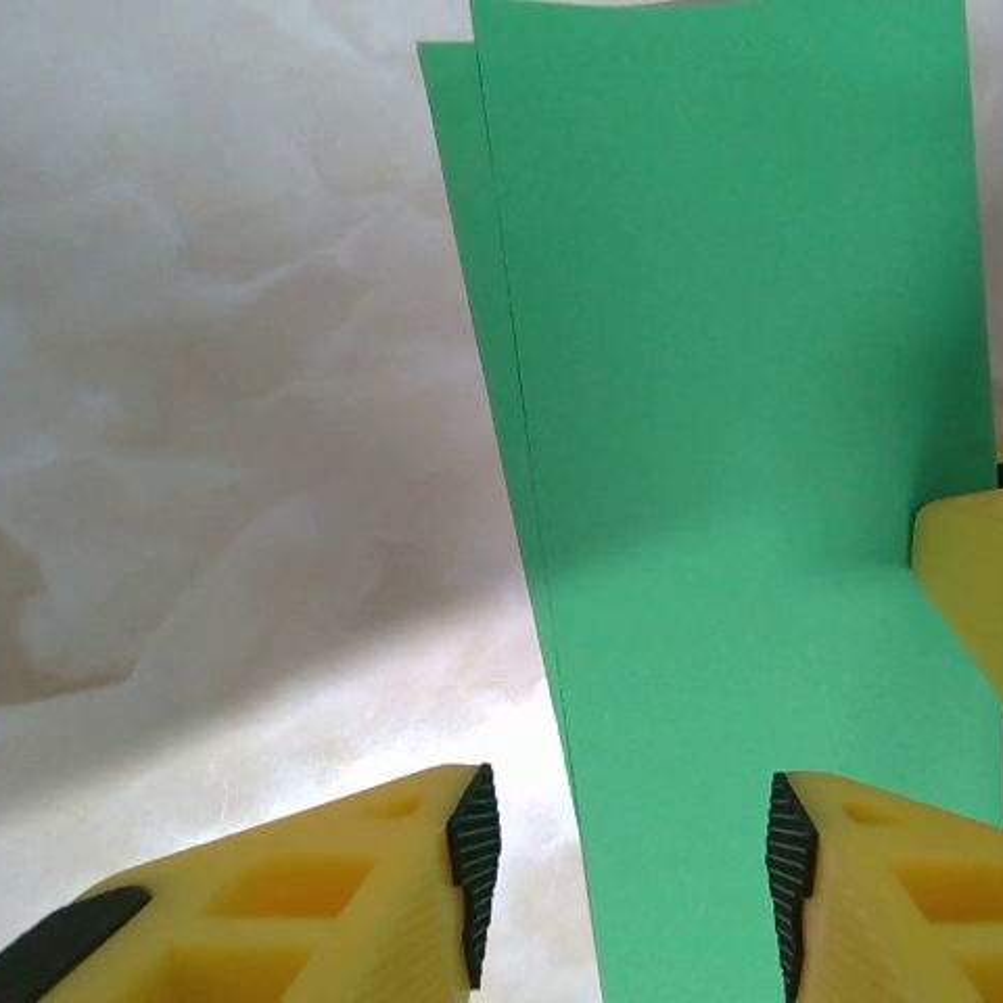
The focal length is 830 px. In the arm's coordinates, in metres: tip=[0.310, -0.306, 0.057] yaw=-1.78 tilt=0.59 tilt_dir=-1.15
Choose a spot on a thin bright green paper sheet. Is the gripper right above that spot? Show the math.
Thin bright green paper sheet: at (721, 251)
Spot straight below the gripper: (507, 695)
Offset right in the image: about 0.038 m
Offset up in the image: about 0.071 m
Image right, in the arm's axes = (cos(yaw), sin(yaw)) = (cos(-1.78), sin(-1.78)) = (-0.208, -0.978)
Image up, in the arm's axes = (-sin(yaw), cos(yaw)) = (0.978, -0.208)
Move = offset right * image right + offset up * image up = 0.038 * (-0.208, -0.978) + 0.071 * (0.978, -0.208) = (0.062, -0.052) m
Goal = tip + move = (0.310, -0.306) + (0.062, -0.052) = (0.372, -0.358) m
Distance to move = sqrt(0.062^2 + (-0.052)^2) = 0.081 m
Lined up (within 0.02 m)? 0.081 >= 0.02, so no
